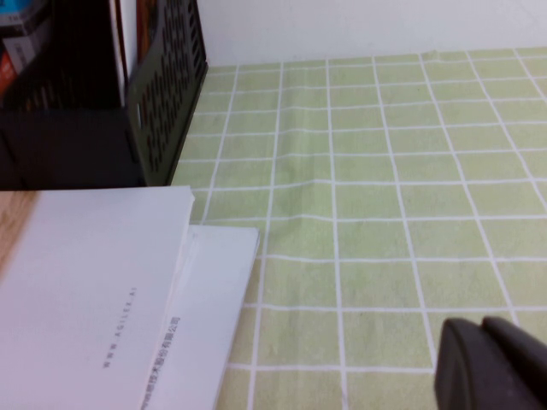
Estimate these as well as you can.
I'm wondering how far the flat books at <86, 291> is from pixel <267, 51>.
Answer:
0.341 metres
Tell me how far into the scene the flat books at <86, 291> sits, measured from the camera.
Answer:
0.286 metres
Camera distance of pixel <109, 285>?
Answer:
0.288 metres
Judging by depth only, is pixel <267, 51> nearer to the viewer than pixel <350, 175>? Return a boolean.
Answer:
false
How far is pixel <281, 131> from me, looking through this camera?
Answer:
0.443 metres
